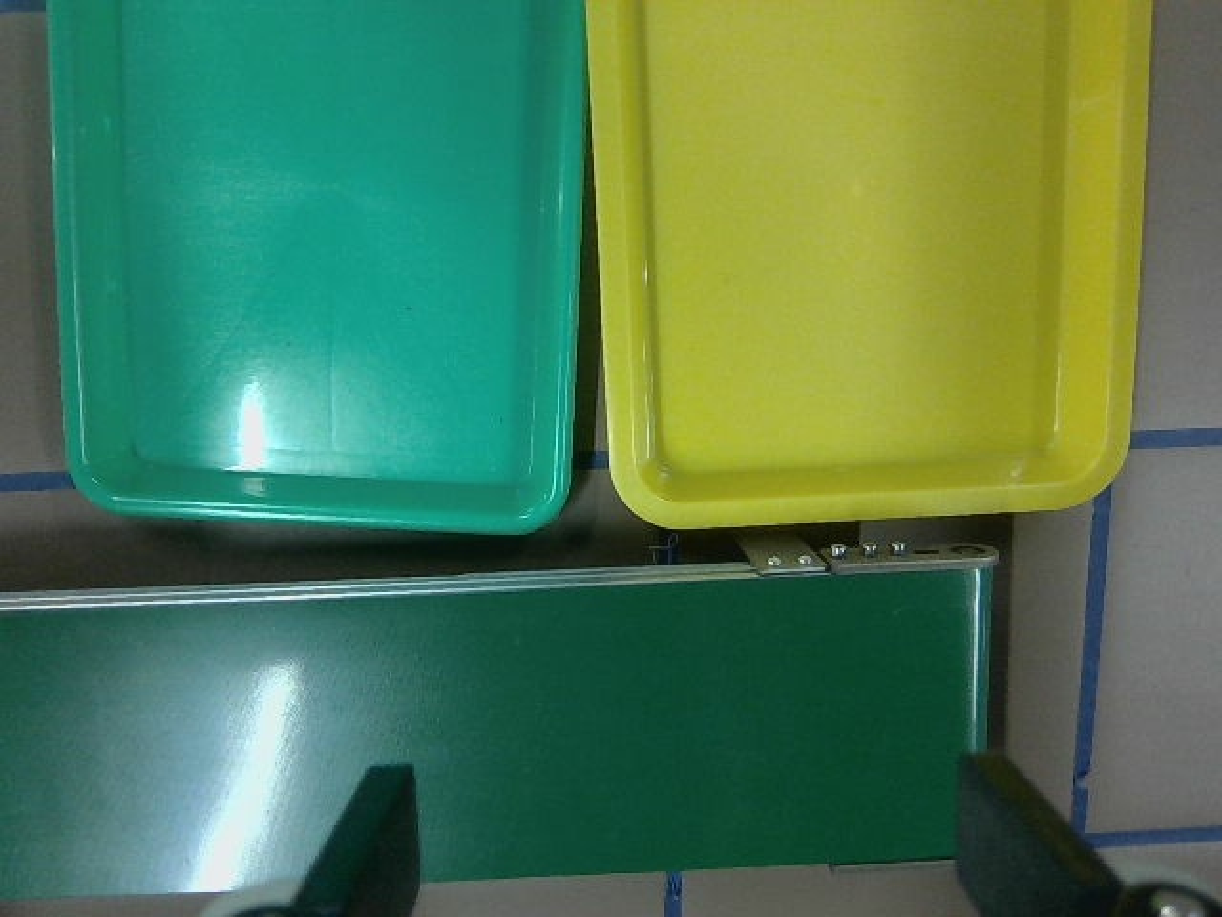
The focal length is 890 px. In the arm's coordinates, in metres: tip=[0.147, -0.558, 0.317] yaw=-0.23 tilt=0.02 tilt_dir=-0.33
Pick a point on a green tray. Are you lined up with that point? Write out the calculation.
Green tray: at (319, 199)
Where the gripper would land: (631, 509)
Error right in the image ≈ -0.152 m
Error up in the image ≈ 0.158 m
Image right, in the arm's axes = (cos(yaw), sin(yaw)) = (cos(-0.23), sin(-0.23)) = (0.974, -0.228)
Image up, in the arm's axes = (-sin(yaw), cos(yaw)) = (0.228, 0.974)
Move = error right × image right + error up × image up = -0.152 × (0.974, -0.228) + 0.158 × (0.228, 0.974) = (-0.112, 0.189) m
Target = tip + move = (0.147, -0.558) + (-0.112, 0.189) = (0.035, -0.369) m
Distance to move = √((-0.112)² + 0.189²) = 0.220 m
Lined up (within 0.02 m)? 0.220 ≥ 0.02, so no
